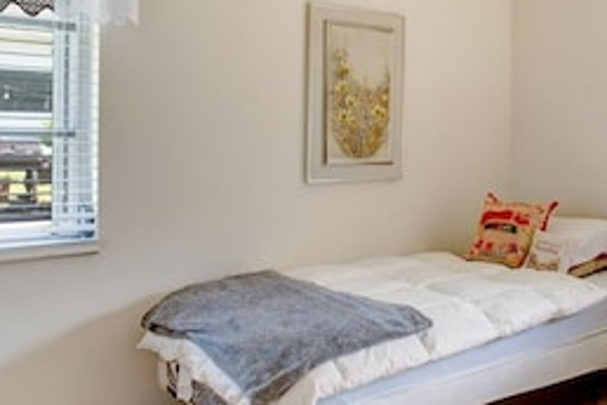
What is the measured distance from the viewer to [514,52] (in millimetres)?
4098

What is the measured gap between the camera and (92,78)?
2956mm

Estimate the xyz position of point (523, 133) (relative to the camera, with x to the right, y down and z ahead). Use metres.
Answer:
(1.25, -0.39, 4.07)

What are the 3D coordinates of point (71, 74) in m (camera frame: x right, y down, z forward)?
(-0.83, -0.49, 2.95)

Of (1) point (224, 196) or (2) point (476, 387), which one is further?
(1) point (224, 196)

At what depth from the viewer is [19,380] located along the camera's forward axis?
9.52ft

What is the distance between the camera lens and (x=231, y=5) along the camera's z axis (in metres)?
3.20

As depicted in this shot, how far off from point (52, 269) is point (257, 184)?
2.83 ft

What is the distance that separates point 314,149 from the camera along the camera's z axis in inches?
137

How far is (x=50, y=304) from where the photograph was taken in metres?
2.93

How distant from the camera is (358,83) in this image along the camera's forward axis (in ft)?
11.7

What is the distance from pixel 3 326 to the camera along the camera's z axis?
2.86m

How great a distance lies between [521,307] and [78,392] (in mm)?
1667

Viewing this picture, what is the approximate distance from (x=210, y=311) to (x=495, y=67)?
221 cm

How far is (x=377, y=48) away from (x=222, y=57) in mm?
816

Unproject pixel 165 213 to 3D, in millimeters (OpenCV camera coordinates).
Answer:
(-519, 31, 3127)

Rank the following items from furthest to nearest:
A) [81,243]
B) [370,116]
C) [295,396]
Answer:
1. [370,116]
2. [81,243]
3. [295,396]

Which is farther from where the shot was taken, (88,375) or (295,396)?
(88,375)

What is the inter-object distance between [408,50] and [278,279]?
53.9 inches

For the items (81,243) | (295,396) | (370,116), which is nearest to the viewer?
(295,396)

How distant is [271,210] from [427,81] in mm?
1100

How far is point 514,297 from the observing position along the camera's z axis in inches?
114

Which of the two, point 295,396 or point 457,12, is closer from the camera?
point 295,396
